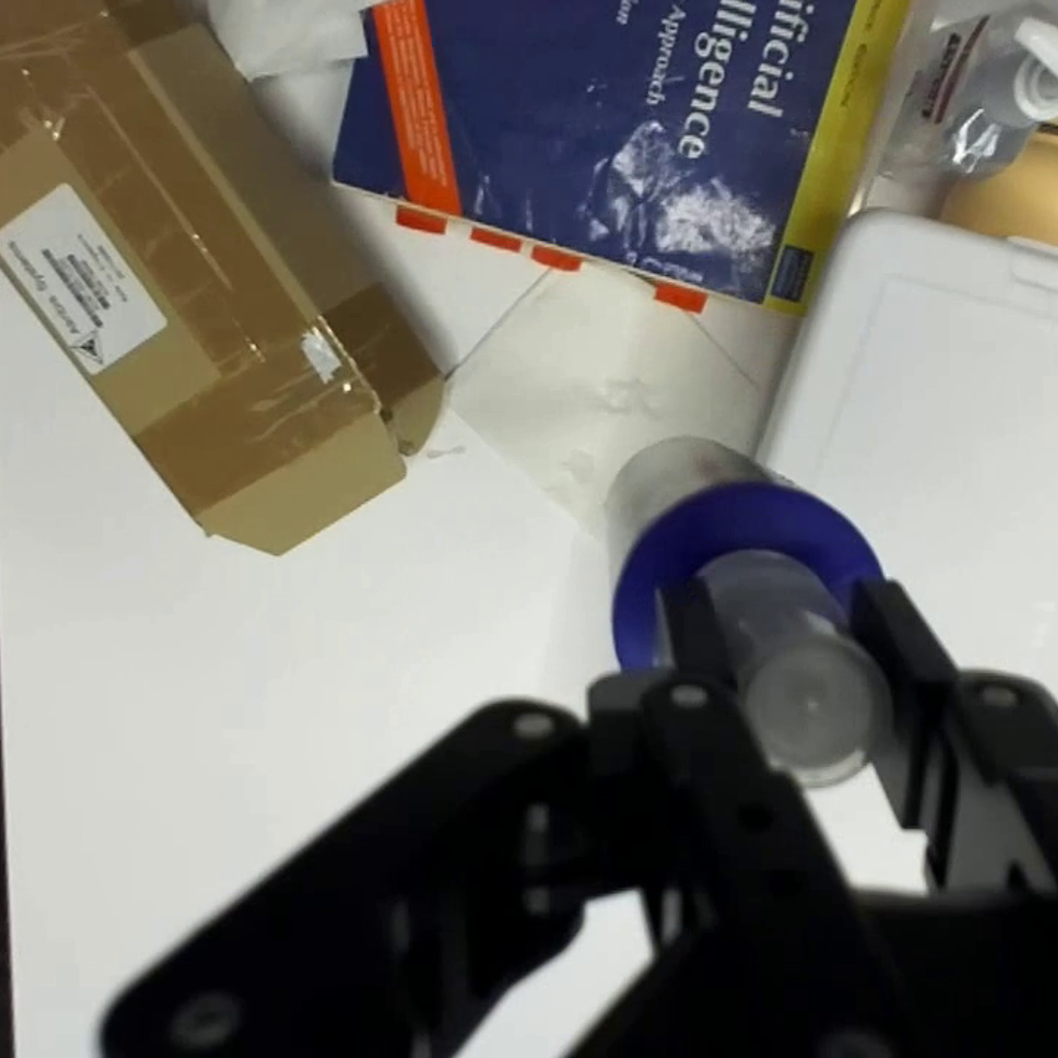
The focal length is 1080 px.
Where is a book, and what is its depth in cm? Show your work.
Location: (635, 130)
Edge pixels: (369, 50), (864, 159)
Size in the image = sqrt((864 - 369)**2 + (159 - 50)**2) = 507 px
True size ~ 23.6 cm
Distance from the camera = focal length * true size / size in the image = 1080 * 23.6 / 507 = 50.3 cm
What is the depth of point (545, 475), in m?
0.598
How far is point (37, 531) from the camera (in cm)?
59.4
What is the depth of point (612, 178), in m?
0.512
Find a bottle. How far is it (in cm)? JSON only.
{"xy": [1014, 71], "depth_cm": 44.8}
